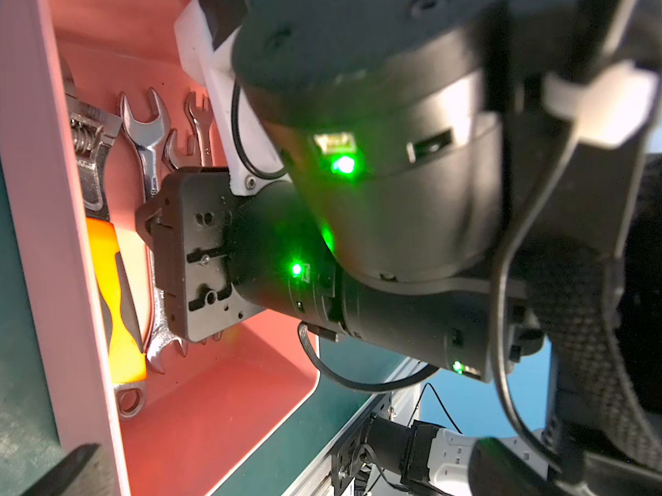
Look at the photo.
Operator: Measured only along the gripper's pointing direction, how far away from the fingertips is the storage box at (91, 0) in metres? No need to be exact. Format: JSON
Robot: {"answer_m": 0.12}
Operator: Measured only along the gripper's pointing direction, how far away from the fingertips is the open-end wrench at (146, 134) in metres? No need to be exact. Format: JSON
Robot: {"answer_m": 0.16}
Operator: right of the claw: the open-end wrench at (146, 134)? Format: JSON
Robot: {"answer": false}
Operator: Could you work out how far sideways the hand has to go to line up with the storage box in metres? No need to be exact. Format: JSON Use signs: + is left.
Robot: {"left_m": 0.09}
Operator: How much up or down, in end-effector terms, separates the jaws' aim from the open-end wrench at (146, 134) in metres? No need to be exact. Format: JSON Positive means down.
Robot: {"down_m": -0.03}
